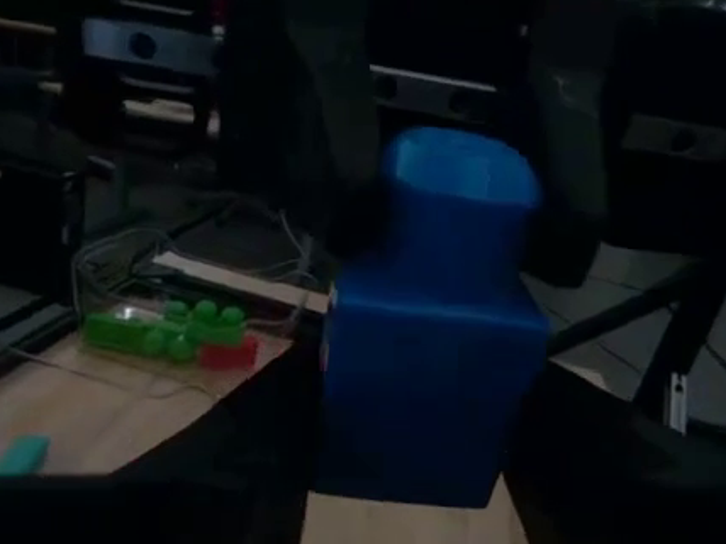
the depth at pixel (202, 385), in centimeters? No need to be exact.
~61 cm
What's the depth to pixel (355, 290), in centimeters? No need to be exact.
~8 cm
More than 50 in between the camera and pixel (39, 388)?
Nope
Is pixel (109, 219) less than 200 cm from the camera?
Nope
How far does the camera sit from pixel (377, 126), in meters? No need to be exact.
~0.09 m
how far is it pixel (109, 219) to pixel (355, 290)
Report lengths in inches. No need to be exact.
~132 in
